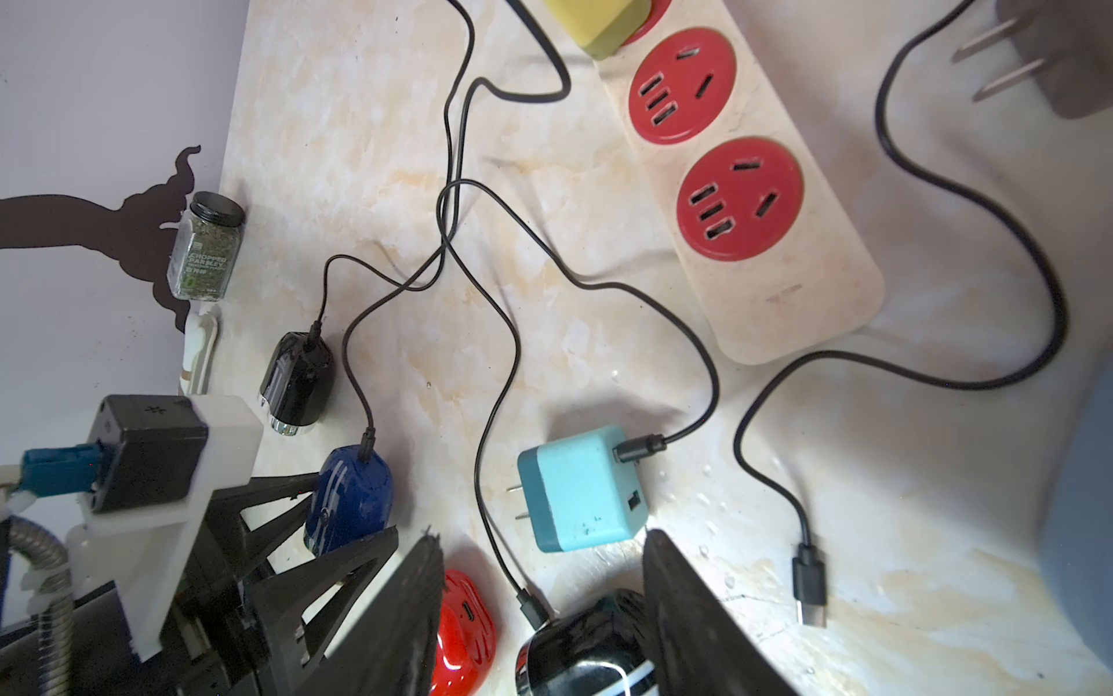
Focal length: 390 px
Question: The striped black shaver is fixed in place; which horizontal direction should the jar be shifted to reach it?
Answer: right

Question: In this photo, with respect to the loose plug, does the striped black shaver appear left or right?
Answer: left

Question: To drag the strip across to the teal adapter, does it go up or down in the image?
Answer: down

Question: Moving the teal adapter horizontally to reach the jar: right or left?
Answer: left

Question: in the picture, is the striped black shaver down or up relative to the strip?
Answer: down

Question: Toward the strip: must the jar shift left or right in the frame?
Answer: right

Question: If you start at the striped black shaver and move toward the jar in the picture, do you go down or up?
Answer: up

Question: To place the jar at the loose plug, would a person move it down or up in the picture?
Answer: down

